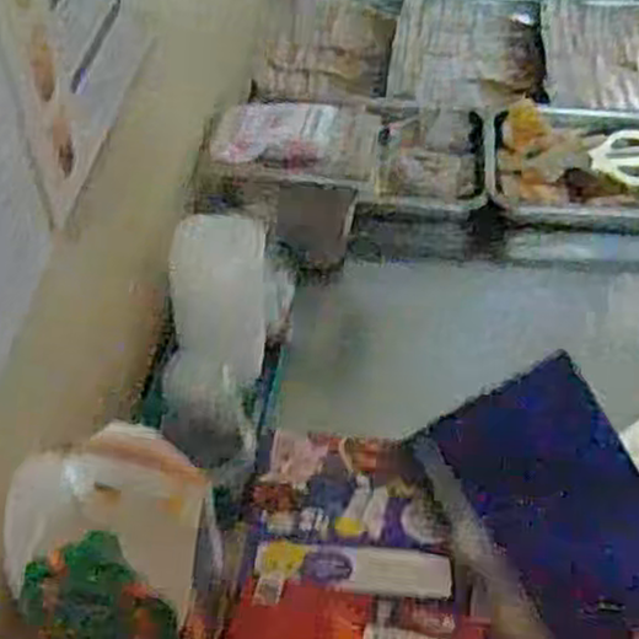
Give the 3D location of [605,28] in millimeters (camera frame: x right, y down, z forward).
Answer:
(410, -417, 1374)

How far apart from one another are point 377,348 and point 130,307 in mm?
450

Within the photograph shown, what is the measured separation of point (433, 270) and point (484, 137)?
7.21 inches

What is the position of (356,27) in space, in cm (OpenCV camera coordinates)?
(5.5, -43.8, 141.9)

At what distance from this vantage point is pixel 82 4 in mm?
595

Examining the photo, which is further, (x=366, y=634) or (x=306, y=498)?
(x=306, y=498)

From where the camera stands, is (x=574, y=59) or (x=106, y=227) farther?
(x=574, y=59)

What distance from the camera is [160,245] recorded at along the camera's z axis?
78.8cm

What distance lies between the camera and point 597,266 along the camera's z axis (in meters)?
1.111

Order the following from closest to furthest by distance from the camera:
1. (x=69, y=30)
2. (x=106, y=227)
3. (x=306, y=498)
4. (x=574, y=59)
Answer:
(x=69, y=30) → (x=106, y=227) → (x=306, y=498) → (x=574, y=59)

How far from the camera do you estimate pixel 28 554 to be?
54.2 cm

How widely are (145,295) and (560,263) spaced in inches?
22.22

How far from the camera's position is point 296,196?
0.994m

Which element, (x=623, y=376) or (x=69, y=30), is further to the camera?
(x=623, y=376)

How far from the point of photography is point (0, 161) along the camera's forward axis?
0.491 metres

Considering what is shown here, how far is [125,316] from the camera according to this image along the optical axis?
0.713 metres

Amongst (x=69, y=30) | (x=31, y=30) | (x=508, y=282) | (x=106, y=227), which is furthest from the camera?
(x=508, y=282)

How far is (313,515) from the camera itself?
739 millimetres

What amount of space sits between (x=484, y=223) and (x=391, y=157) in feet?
0.449

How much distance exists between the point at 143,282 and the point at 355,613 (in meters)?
0.312

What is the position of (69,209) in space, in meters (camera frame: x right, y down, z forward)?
(-0.163, -0.071, 0.595)

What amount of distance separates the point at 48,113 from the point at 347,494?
381 mm

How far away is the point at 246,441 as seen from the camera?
2.635 ft
